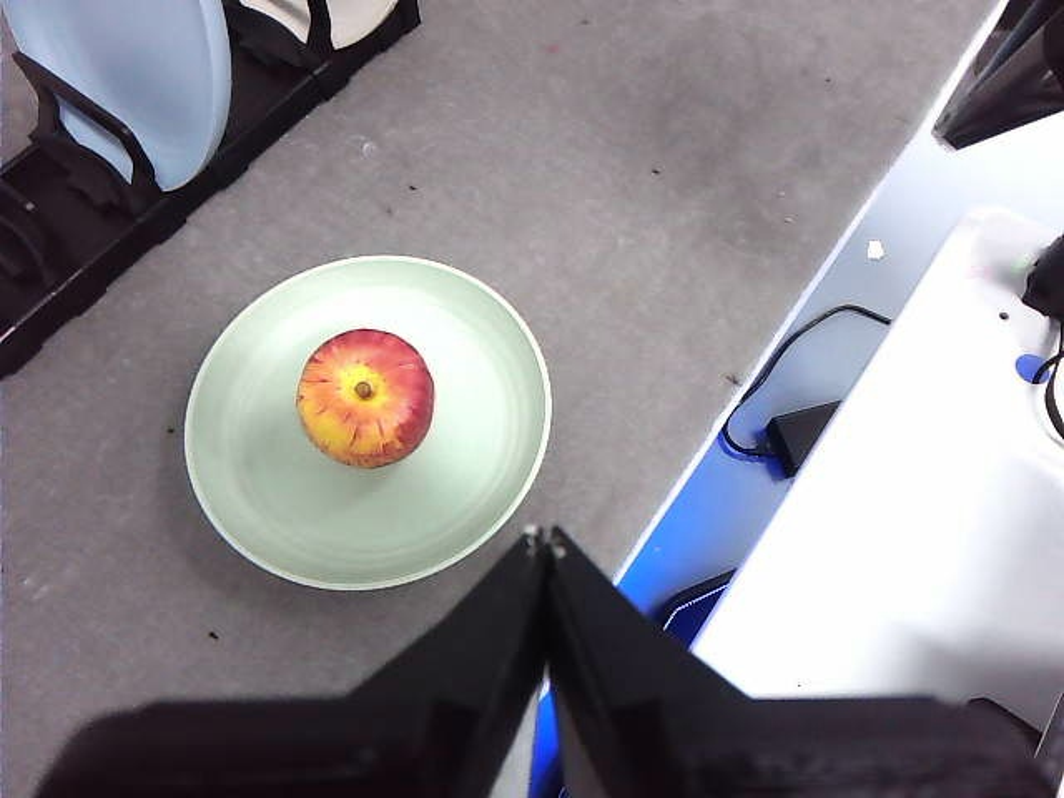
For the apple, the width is 6.9 cm.
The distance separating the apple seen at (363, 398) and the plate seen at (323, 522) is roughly 8.0 cm.
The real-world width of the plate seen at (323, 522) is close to 20.1 cm.
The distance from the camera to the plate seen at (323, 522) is 41.5 cm.
